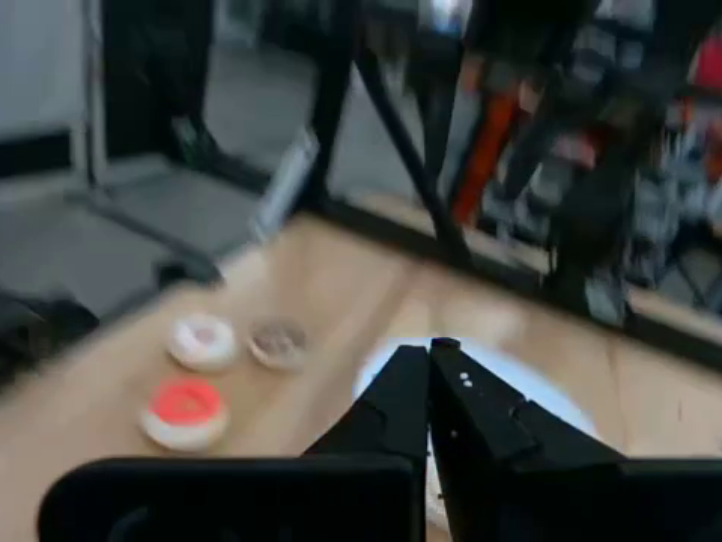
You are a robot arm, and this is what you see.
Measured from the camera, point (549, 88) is 0.28 meters away.
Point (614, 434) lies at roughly 0.42 meters from the camera.
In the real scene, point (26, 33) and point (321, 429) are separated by 2.28 meters, point to point.
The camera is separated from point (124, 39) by 2.31 meters.
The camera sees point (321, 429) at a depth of 0.34 meters.
